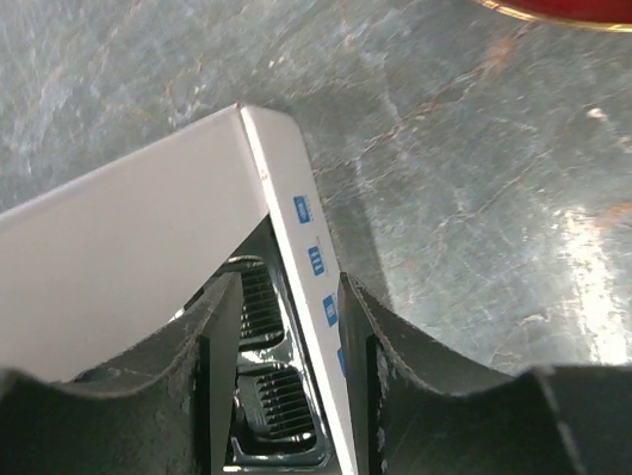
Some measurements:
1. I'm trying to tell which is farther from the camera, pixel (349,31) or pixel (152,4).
pixel (152,4)
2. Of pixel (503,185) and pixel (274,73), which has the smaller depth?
pixel (503,185)
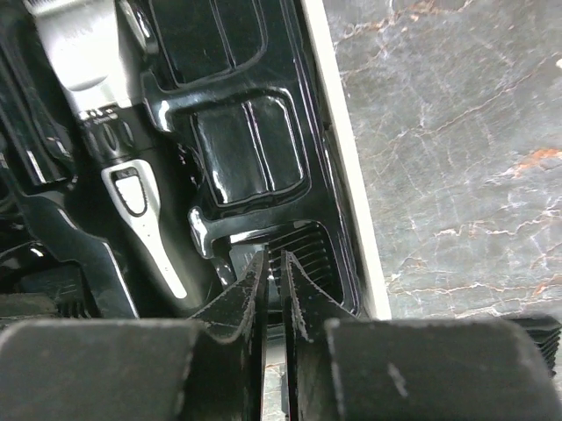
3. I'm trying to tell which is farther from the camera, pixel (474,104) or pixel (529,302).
pixel (529,302)
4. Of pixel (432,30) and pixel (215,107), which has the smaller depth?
pixel (215,107)
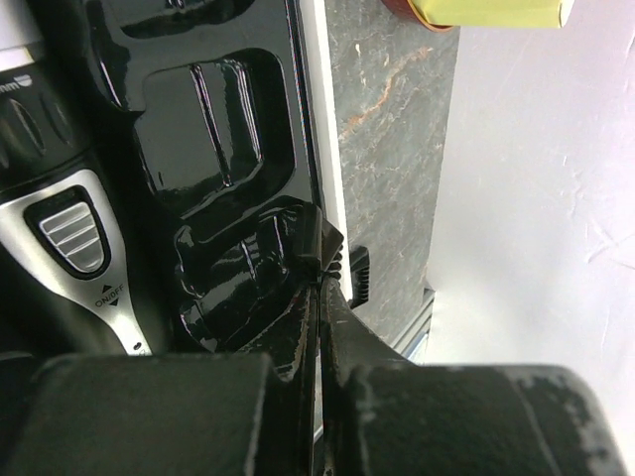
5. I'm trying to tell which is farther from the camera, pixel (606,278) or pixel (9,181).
pixel (606,278)
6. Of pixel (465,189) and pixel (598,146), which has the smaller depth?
pixel (598,146)
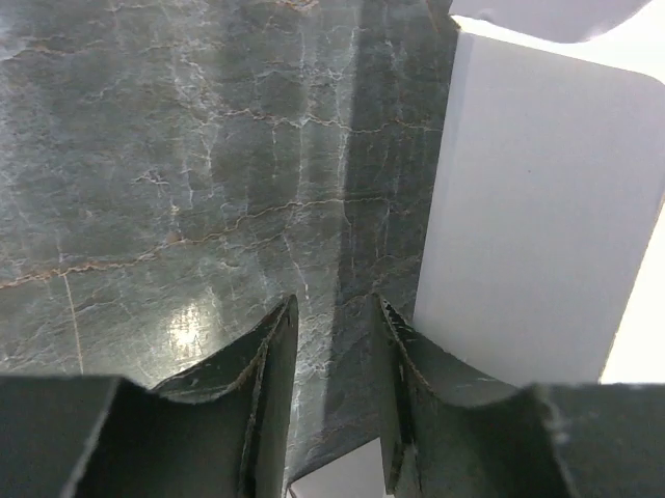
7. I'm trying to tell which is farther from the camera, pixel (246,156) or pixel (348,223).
pixel (348,223)
